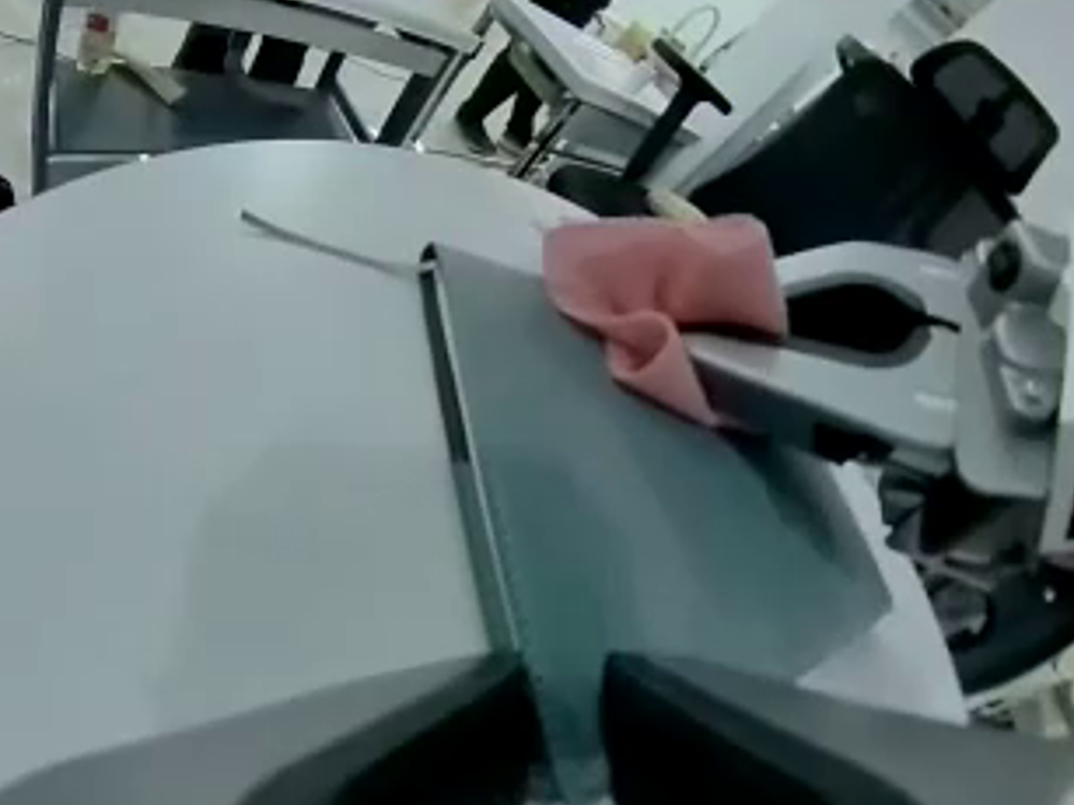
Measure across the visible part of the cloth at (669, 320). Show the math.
Real size ≈ 7.6 cm
Opposite edges: (571, 320), (785, 320)
Size in the image = 785 - 571 = 214 px
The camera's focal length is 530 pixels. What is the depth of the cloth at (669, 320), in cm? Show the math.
Distance from the camera = focal length · real size / size in the image = 530 · 7.6 / 214 = 18.8 cm
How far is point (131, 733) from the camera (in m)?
0.064
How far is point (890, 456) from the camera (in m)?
0.151
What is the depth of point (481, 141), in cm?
222.2
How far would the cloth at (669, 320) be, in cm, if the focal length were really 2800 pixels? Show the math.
Distance from the camera = focal length · real size / size in the image = 2800 · 7.6 / 214 = 99.4 cm
